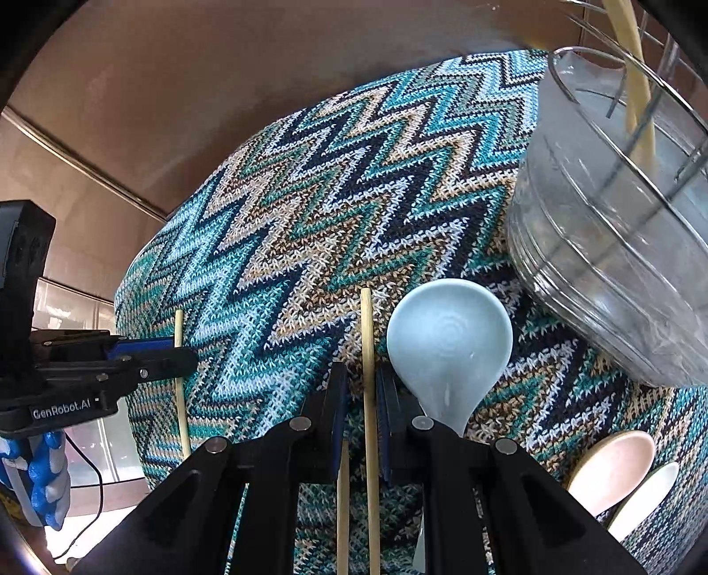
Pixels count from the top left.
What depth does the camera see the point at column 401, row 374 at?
0.108m.
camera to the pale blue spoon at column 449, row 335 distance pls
Maybe 0.101m.
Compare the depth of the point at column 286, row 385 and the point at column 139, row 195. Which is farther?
The point at column 139, row 195 is more distant.
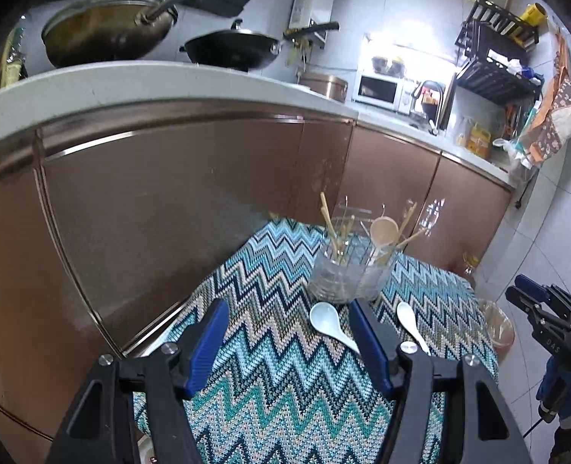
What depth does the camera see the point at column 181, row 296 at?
0.380m.
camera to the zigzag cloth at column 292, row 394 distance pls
Maybe 0.238m.
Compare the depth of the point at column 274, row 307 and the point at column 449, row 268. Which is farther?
The point at column 449, row 268 is more distant.
